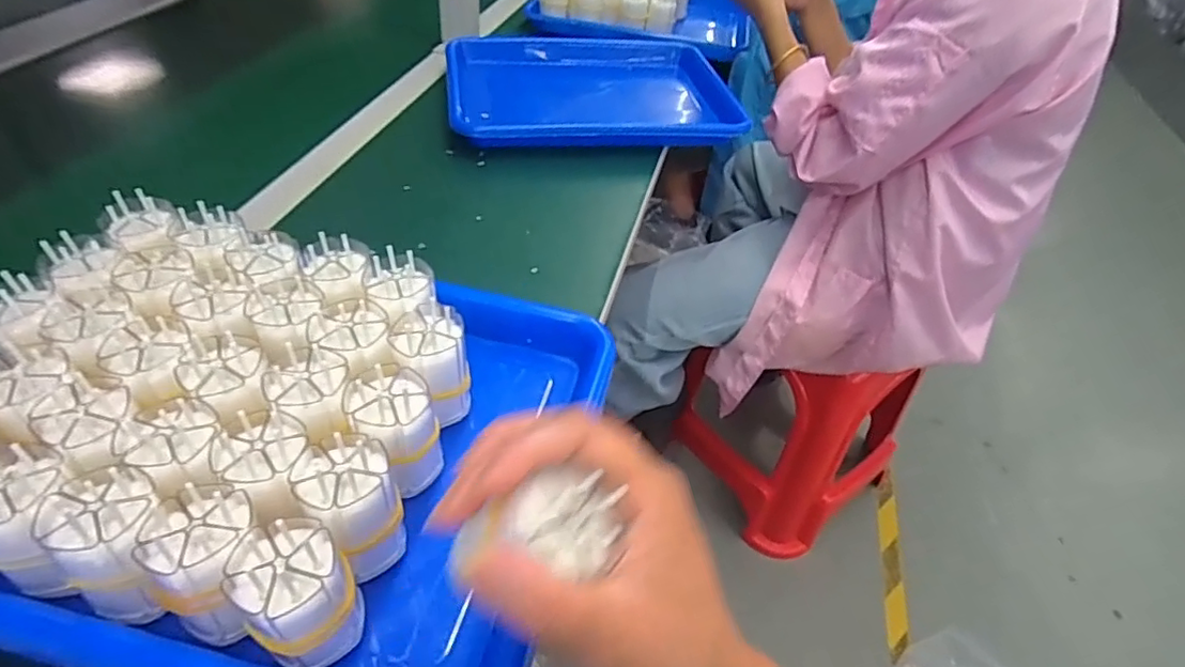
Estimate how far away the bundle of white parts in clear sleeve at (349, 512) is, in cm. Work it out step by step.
Edges: (326, 450), (387, 570)
Physical span ≈ 6.0 cm
Span in the image = √((387 - 326)² + (570 - 450)²) = 135 px
Focal length ≈ 640 px
Distance = focal length × physical span / span in the image = 640 × 6.0 / 135 = 28.4 cm
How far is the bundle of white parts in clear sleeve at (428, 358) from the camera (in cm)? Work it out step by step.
Edges: (400, 318), (466, 415)
Physical span ≈ 6.5 cm
Span in the image = √((466 - 400)² + (415 - 318)²) = 117 px
Distance = focal length × physical span / span in the image = 640 × 6.5 / 117 = 35.6 cm
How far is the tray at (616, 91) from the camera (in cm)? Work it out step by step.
Edges: (446, 91), (732, 93)
Physical span ≈ 35.2 cm
Span in the image = √((732 - 446)² + (93 - 91)²) = 286 px
Distance = focal length × physical span / span in the image = 640 × 35.2 / 286 = 78.8 cm
